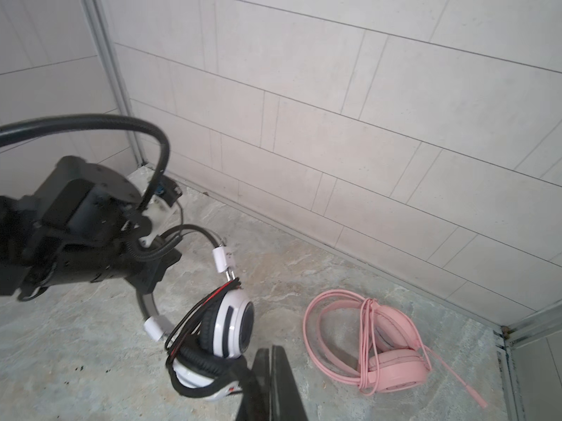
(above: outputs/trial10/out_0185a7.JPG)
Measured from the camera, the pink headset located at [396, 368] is 40 centimeters away.
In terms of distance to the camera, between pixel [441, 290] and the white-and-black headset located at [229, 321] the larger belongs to pixel [441, 290].
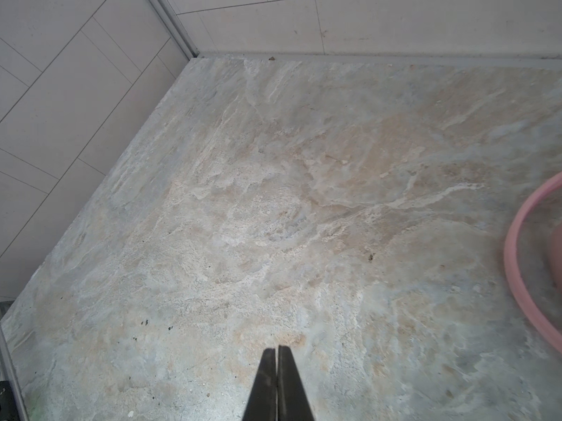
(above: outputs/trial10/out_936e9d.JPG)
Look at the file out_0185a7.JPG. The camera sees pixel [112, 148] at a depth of 76 centimeters.
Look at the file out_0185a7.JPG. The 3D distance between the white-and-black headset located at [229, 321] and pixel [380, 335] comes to 32 centimeters.
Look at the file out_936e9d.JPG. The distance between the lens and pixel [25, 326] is 43 centimeters.
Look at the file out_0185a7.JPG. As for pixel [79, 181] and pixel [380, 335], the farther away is pixel [380, 335].
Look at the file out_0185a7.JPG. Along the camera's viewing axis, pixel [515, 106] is 39 centimeters out.
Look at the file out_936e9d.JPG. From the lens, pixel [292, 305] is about 27 centimeters away.
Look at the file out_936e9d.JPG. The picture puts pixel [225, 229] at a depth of 35 centimeters.
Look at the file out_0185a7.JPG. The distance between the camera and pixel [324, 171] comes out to 59 centimeters.
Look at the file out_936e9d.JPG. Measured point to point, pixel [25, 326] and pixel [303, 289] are 56 centimeters apart.
